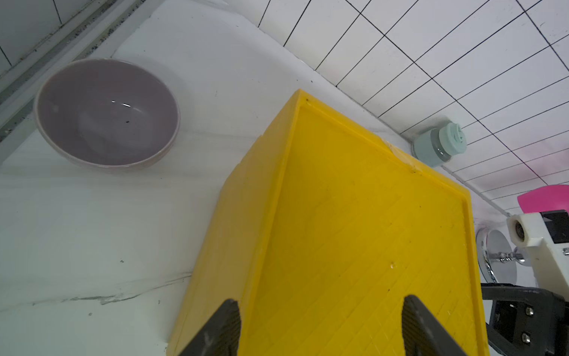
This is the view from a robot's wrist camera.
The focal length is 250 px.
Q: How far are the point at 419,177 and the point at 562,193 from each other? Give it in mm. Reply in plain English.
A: Somewhere around 551 mm.
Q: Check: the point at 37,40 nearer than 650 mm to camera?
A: yes
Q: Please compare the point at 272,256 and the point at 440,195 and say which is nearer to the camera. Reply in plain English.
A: That's the point at 272,256.
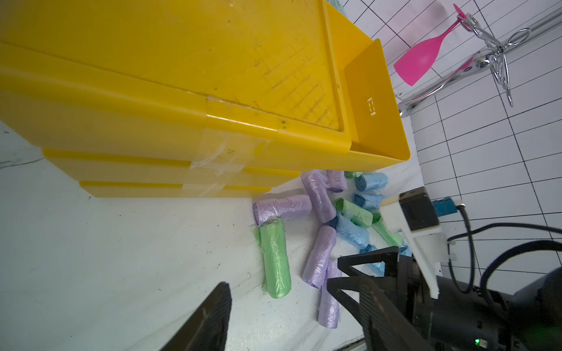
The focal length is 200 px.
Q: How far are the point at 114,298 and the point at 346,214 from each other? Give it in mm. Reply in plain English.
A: Somewhere around 387 mm.
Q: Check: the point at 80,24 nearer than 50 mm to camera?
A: no
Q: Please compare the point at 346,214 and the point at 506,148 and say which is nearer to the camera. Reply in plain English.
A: That's the point at 346,214.
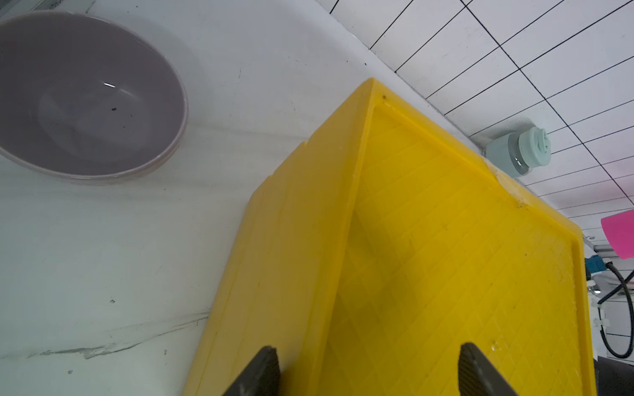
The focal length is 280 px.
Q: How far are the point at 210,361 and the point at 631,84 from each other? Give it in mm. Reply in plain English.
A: Somewhere around 598 mm.
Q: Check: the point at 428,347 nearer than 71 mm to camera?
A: no
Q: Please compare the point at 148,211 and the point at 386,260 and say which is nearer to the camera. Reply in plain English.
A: That's the point at 386,260.
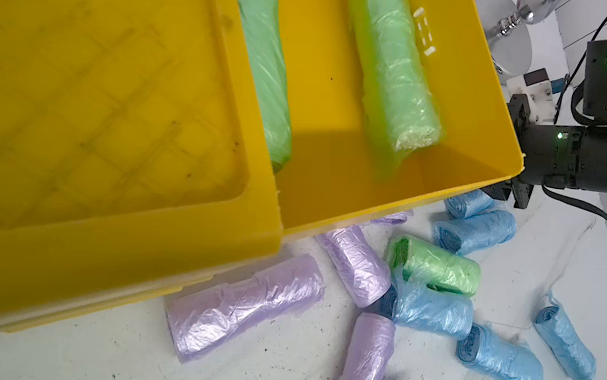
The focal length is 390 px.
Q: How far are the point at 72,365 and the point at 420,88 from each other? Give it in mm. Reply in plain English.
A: Somewhere around 260 mm.
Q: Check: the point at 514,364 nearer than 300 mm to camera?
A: no
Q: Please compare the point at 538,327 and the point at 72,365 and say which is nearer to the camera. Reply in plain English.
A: That's the point at 72,365.
